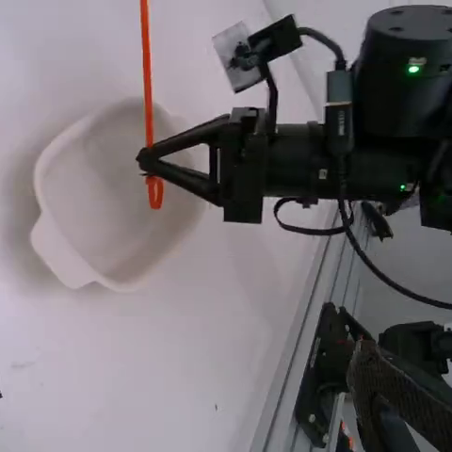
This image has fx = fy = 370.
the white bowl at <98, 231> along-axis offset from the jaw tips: 240 mm
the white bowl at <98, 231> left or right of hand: left
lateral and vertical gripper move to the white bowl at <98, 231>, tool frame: left by 70 mm; down by 81 mm
